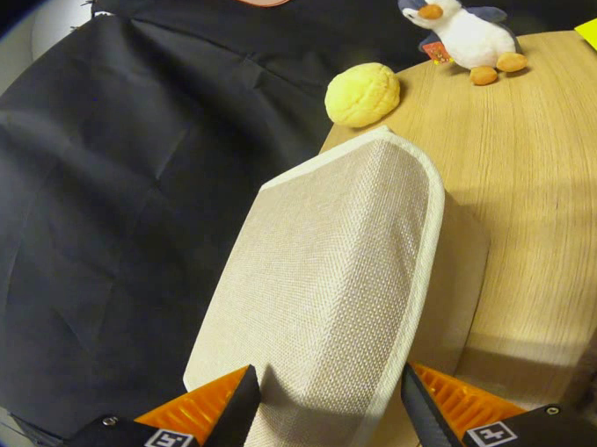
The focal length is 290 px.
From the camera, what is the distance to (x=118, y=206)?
79.3 cm

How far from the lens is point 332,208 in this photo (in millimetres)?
164

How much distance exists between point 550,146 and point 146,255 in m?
0.975

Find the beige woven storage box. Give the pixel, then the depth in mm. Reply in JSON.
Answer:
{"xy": [462, 277], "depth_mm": 188}

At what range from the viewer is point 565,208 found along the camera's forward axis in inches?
7.13

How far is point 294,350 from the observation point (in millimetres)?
123

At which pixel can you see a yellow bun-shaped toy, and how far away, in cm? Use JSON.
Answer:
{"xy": [362, 94], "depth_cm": 48.3}

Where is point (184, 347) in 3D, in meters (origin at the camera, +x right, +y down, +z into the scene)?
(-0.375, 0.437, 0.788)

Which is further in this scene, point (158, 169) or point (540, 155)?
point (158, 169)

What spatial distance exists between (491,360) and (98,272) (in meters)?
0.952

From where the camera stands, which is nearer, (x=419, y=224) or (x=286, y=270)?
(x=419, y=224)

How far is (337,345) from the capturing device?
112 mm

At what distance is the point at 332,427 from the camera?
0.098m

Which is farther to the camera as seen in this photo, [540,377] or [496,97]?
[496,97]

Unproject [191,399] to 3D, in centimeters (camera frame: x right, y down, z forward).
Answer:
(-4.9, 8.5, 9.7)

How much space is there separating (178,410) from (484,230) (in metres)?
0.272

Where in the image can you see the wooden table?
(571,162)

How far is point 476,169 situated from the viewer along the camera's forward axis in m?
0.295

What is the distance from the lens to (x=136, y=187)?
83.3 centimetres

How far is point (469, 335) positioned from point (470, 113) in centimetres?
34.8

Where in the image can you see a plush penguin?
(466, 31)
